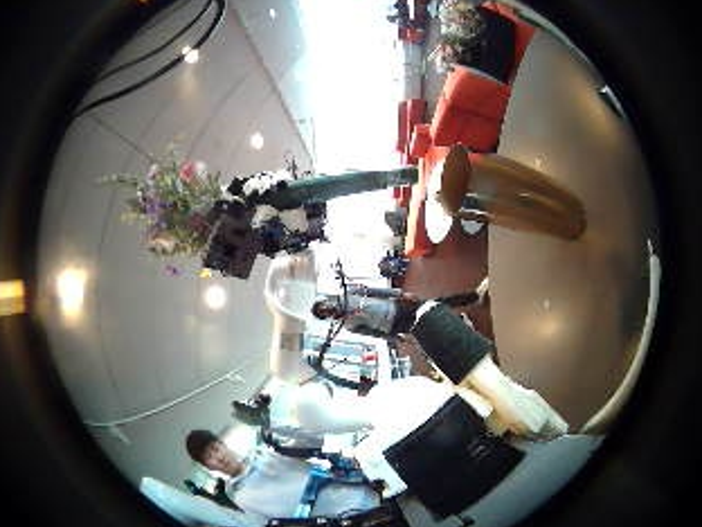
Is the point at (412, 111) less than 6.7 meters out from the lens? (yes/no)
yes
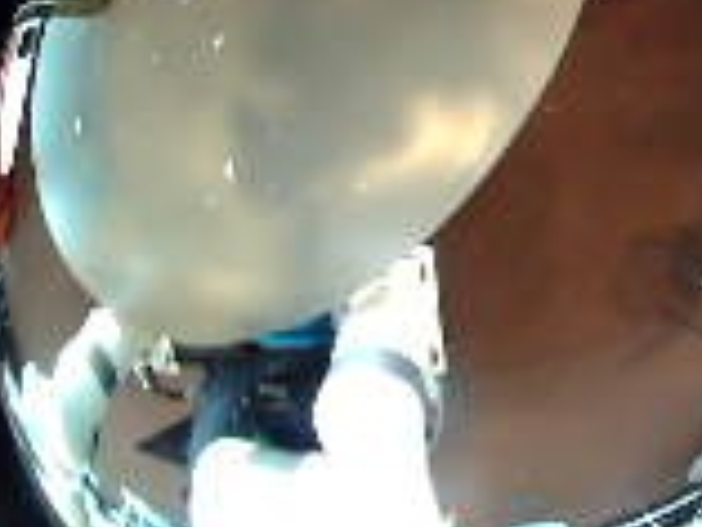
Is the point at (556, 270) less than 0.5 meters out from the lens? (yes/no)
no
